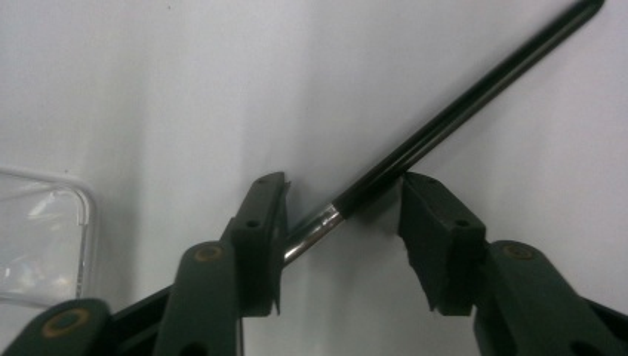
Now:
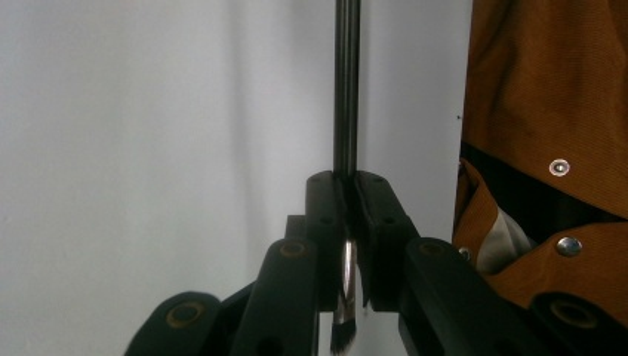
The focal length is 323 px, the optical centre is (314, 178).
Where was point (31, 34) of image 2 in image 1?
out of view
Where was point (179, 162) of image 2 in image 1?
[551, 121]
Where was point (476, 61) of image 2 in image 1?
out of view
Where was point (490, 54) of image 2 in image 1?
out of view
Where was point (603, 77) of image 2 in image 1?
out of view
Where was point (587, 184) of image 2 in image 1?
out of view
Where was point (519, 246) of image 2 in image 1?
out of view
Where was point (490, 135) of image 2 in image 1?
out of view
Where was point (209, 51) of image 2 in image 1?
out of view
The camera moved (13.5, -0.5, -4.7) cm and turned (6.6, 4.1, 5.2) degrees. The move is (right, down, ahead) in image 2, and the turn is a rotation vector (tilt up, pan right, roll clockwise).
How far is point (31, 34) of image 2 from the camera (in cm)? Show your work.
Match in image 1: out of view, so can't triangulate
Estimated depth ≈ 15.2 cm
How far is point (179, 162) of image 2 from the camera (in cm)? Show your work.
Match in image 1: (551, 121)
Lens distortion: small
With the camera's turn undone = (551, 121) rotated by (-6.6, -4.1, -5.2) degrees = (510, 142)
Parallax in x = 510 − 179 = 331 px
Pixels from centre = 510 − 314 = 196 px
Depth = (focal length × move right − pixels from centre × move ahead) / parallax = (323 × 13.5 − 196 × (-4.7)) / 331 = (4360.5 − (-921.2)) / 331 = 5281.7 / 331 = 16.0 cm
